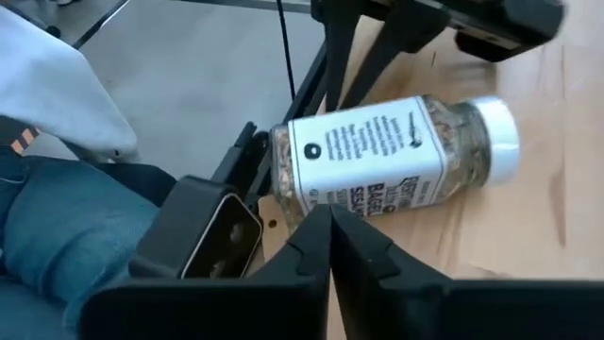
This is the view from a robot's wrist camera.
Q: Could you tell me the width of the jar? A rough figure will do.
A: 5 centimeters.
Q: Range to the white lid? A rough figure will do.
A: 13 centimeters.
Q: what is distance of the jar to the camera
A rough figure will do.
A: 13 centimeters.
